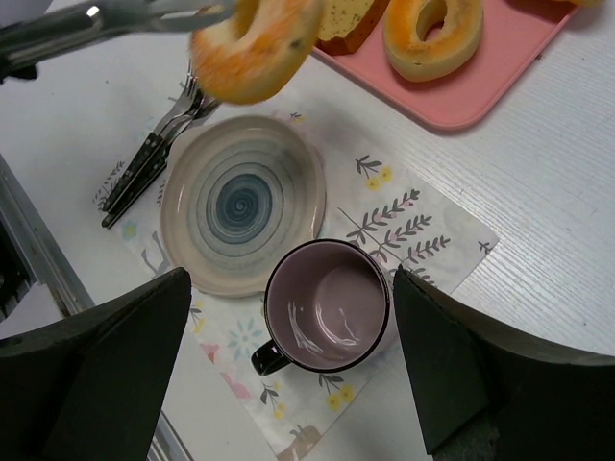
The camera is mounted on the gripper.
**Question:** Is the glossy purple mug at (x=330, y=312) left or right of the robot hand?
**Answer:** Right

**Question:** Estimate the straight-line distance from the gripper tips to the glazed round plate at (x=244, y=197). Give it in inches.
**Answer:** ~9.8 inches

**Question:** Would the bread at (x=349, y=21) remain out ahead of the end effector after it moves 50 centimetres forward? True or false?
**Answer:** False

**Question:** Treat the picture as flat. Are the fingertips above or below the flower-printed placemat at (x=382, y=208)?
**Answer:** Below

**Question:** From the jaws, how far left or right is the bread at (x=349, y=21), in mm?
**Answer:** 44 millimetres to the right

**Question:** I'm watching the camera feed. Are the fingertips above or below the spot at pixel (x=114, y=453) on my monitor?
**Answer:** Above

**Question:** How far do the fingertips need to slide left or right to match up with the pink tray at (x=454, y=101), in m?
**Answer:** 0.133 metres to the right

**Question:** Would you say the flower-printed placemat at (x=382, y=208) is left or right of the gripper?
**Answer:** Right

